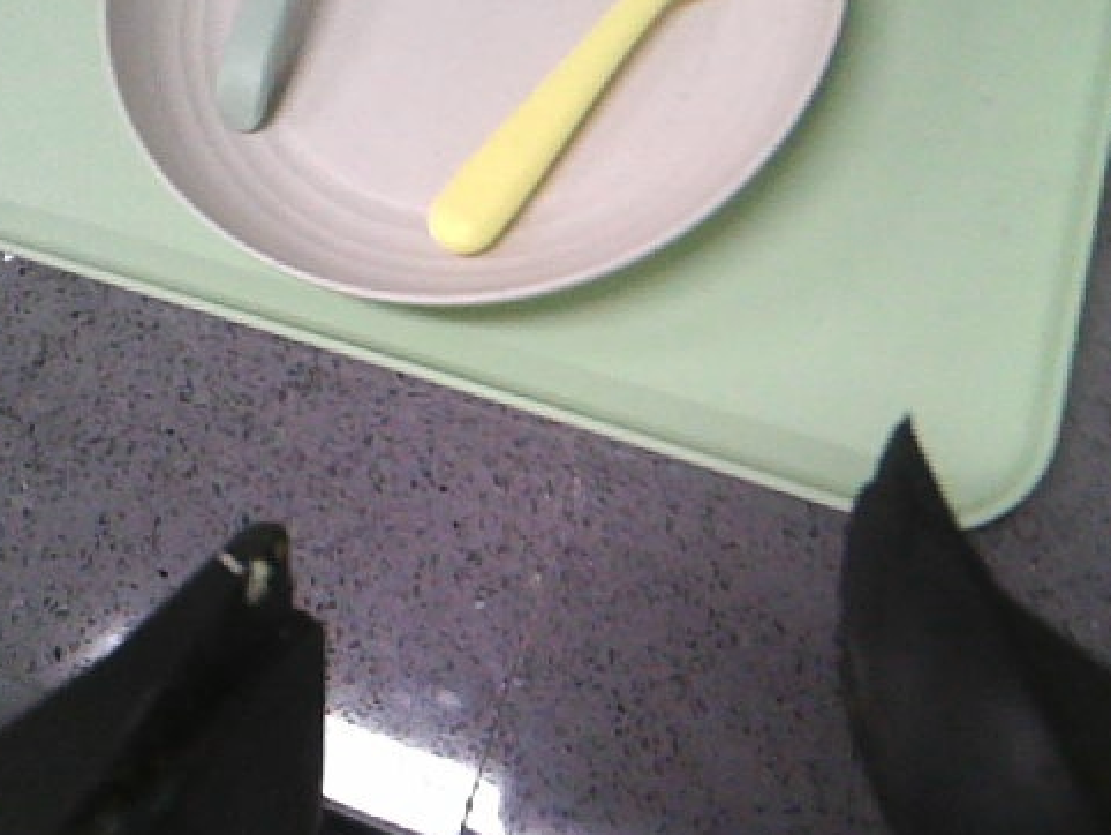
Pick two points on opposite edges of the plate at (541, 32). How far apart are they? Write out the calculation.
Actual size: about 21.9 cm
Edges: (107, 32), (835, 32)
Size in the image = 835 - 107 = 728 px
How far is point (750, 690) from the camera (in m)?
0.290
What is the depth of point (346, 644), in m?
0.306
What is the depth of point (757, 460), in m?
0.306
